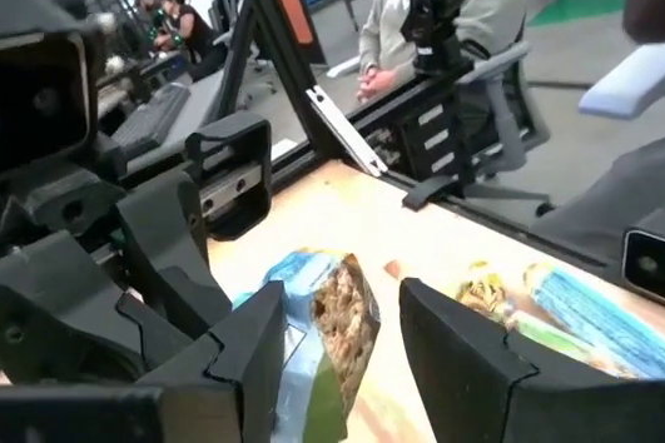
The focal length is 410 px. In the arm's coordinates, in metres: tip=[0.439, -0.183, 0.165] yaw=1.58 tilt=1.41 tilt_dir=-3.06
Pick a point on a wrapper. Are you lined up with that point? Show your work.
Wrapper: pixel (332, 309)
Going straight down, the gripper lands at: (342, 300)
Error right in the picture ≈ -0.004 m
Error up in the picture ≈ -0.001 m
Picture right, in the arm's axes = (cos(yaw), sin(yaw)) = (cos(1.58), sin(1.58)) = (-0.009, 1.000)
Picture up, in the arm's axes = (-sin(yaw), cos(yaw)) = (-1.000, -0.009)
Move = error right · picture right + error up · picture up = -0.004 · (-0.009, 1.000) + (-0.001) · (-1.000, -0.009) = (0.001, -0.004) m
Goal = tip + move = (0.439, -0.183) + (0.001, -0.004) = (0.440, -0.187) m
Length of the move = √(0.001² + (-0.004)²) = 0.004 m
Lined up (within 0.02 m)? 0.004 < 0.02, so yes
